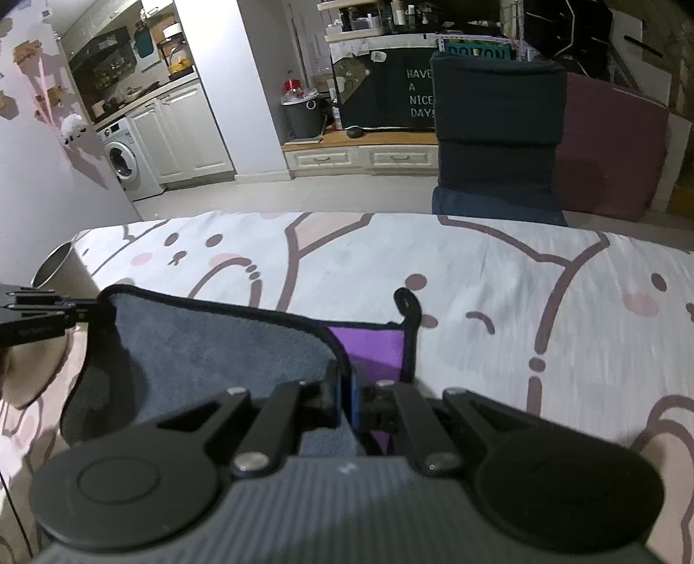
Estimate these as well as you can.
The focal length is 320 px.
I'd like the distance from the camera to the surface at column 365, row 53. Measure in cm. Digits only.
=> 138.8
Is the surface at column 207, row 301 nearer the camera than the surface at column 263, row 85, or is it the reverse?
=> surface at column 207, row 301
So how far away from us is the surface at column 572, row 94 in this picture (cm)? Digits only.
=> 95.0
please estimate depth for the surface at column 558, row 130
Measure in cm. Digits only.
=> 67.8
Checking: how far is the surface at column 382, row 298 from my camera right now (cm)? Digits only.
=> 28.0
Looking at this photo, what's the depth of the surface at column 418, row 349 (cm)? Digits only.
=> 24.1
